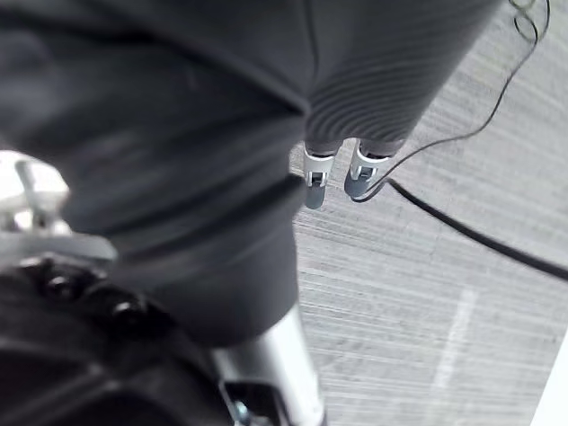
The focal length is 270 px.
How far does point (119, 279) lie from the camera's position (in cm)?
6.3

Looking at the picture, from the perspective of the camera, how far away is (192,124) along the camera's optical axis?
2.03 inches

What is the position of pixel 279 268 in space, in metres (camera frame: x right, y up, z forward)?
(-0.001, -0.015, 0.072)

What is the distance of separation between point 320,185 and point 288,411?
145 mm

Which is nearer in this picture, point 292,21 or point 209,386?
point 292,21

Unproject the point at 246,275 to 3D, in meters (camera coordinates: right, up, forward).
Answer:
(-0.009, -0.015, 0.066)

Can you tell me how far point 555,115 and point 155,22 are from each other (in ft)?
2.90

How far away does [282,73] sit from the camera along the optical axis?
58 mm

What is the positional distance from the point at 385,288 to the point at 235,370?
0.59 m

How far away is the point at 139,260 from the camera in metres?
0.06

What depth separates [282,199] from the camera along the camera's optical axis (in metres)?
0.07

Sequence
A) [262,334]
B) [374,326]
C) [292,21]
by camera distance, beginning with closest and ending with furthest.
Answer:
[292,21]
[262,334]
[374,326]

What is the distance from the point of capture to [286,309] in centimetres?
7.8

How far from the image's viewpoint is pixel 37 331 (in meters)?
0.08

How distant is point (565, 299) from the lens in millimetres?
773

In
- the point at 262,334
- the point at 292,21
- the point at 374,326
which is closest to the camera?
the point at 292,21

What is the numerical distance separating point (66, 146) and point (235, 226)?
3.4 cm

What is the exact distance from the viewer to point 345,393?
613mm

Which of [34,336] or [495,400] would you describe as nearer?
[34,336]

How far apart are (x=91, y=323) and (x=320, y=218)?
0.48 meters

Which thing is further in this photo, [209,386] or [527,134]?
[527,134]

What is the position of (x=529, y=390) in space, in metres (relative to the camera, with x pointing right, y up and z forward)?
(0.721, -0.521, 0.778)

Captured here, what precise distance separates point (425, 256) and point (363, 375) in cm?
30.7
